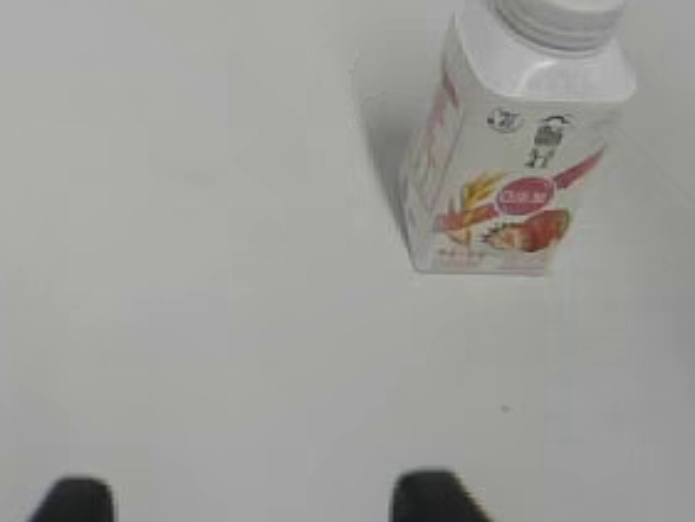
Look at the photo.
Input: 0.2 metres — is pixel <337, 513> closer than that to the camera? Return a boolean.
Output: False
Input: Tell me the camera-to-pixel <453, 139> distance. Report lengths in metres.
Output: 0.362
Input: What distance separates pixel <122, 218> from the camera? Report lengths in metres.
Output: 0.384
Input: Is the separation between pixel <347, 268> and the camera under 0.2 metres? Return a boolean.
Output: False
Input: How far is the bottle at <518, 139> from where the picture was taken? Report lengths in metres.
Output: 0.352
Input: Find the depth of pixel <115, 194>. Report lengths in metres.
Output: 0.389
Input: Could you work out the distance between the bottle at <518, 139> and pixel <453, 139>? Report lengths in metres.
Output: 0.020
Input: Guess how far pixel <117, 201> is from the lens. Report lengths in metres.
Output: 0.388
